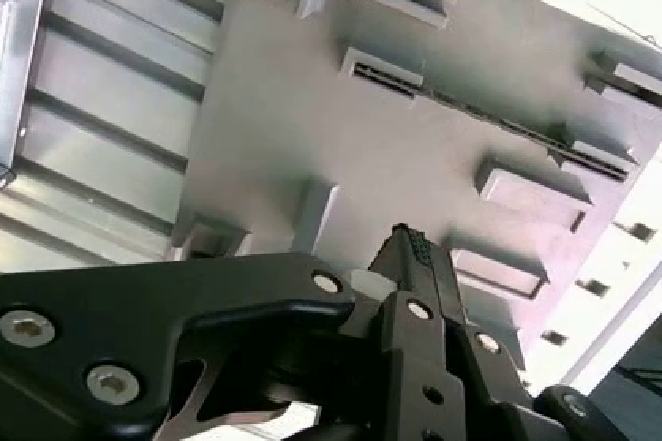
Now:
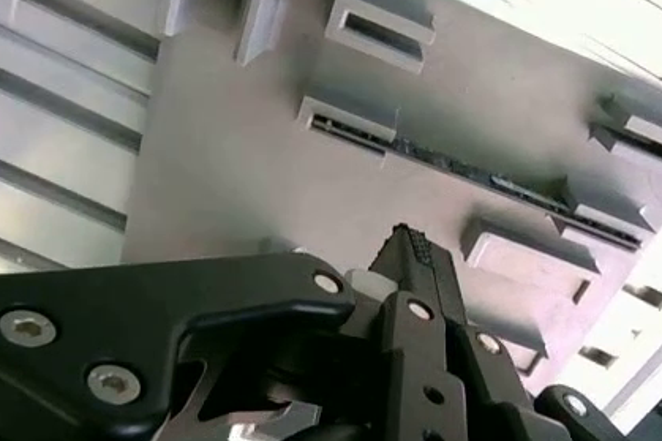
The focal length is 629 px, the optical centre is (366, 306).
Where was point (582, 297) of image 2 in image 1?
[578, 228]
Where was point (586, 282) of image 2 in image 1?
[582, 213]
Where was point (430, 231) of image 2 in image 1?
[449, 170]
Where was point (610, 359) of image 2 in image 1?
[604, 289]
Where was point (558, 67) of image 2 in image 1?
[558, 26]
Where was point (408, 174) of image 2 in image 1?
[433, 115]
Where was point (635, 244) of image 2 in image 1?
[623, 174]
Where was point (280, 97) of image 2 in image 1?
[324, 53]
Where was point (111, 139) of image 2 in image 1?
[178, 91]
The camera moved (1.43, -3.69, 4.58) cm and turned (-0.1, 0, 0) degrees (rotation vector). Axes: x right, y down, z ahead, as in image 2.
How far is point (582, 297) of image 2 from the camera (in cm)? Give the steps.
In image 1: (578, 228)
Lens distortion: small
With the camera's turn undone = (578, 228) rotated by (0.1, 0, 0) degrees = (578, 227)
Disparity in y = 227 − 297 = -70 px
Pixels from centre = 227 − 306 = -79 px
Depth = (focal length × move down − pixels from centre × move ahead) ÷ disparity = (629 × (-3.69) − (-79) × 4.58) ÷ (-70) = (-2321.01 − (-361.82)) ÷ (-70) = -1959.19 ÷ (-70) = 28.0 cm
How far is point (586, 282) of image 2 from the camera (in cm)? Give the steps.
In image 1: (582, 213)
Lens distortion: small
With the camera's turn undone = (582, 213) rotated by (0.1, 0, 0) degrees = (582, 212)
Disparity in y = 212 − 282 = -70 px
Pixels from centre = 212 − 306 = -94 px
Depth = (focal length × move down − pixels from centre × move ahead) ÷ disparity = (629 × (-3.69) − (-94) × 4.58) ÷ (-70) = (-2321.01 − (-430.52)) ÷ (-70) = -1890.49 ÷ (-70) = 27.0 cm
